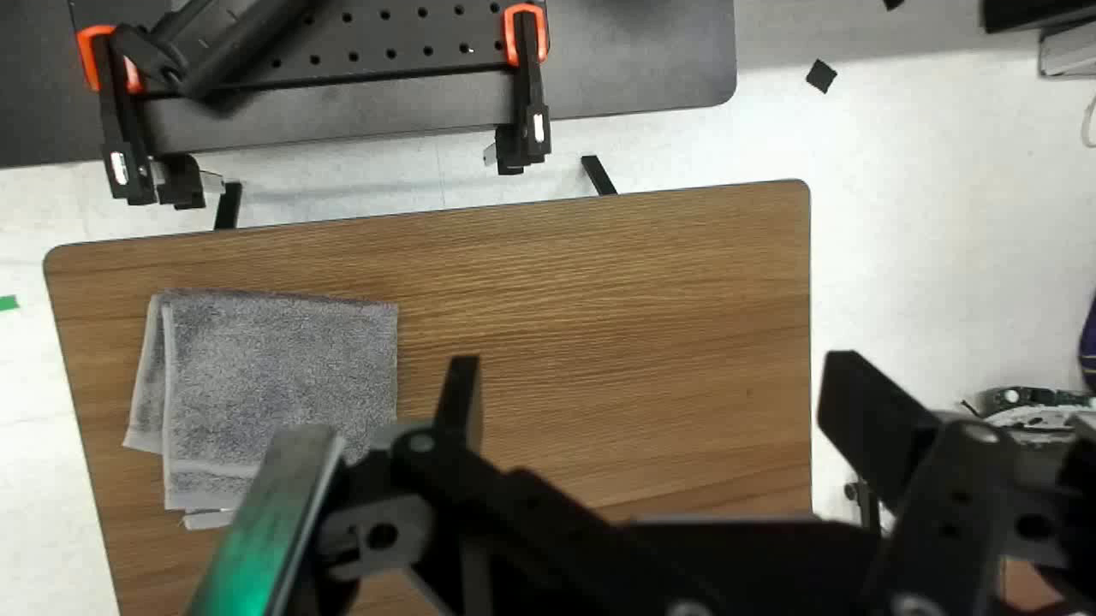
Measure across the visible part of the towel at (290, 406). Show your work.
Physical size: about 19.0 cm
Endpoints: (133, 395), (395, 414)
Size in the image = sqrt((395 - 133)^2 + (414 - 395)^2) = 263 px
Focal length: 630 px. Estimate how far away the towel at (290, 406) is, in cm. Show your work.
Distance = focal length * physical size / size in the image = 630 * 19.0 / 263 = 45.5 cm
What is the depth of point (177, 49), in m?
0.367
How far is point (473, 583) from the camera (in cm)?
9.6
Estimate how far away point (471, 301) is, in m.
0.507
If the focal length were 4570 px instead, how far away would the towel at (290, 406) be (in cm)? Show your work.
Distance = focal length * physical size / size in the image = 4570 * 19.0 / 263 = 330.2 cm
